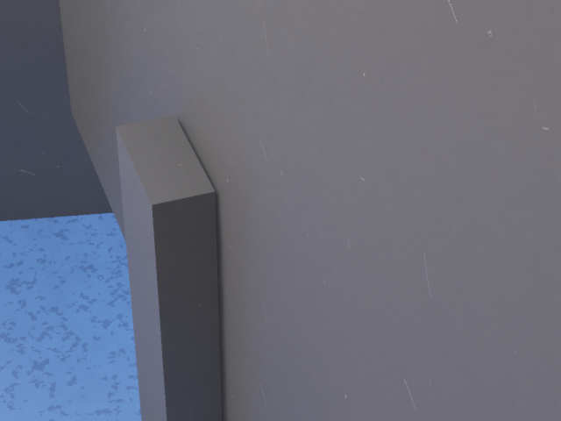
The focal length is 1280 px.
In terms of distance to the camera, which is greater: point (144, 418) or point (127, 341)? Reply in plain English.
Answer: Point (127, 341) is farther.
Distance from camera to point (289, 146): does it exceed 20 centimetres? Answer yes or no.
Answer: yes
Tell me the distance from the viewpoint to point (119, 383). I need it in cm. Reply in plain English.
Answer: It's about 79.4 centimetres away.
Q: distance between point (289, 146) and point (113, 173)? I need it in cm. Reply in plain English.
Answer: It's about 34.8 centimetres.
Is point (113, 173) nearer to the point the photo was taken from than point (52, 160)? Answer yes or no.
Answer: yes
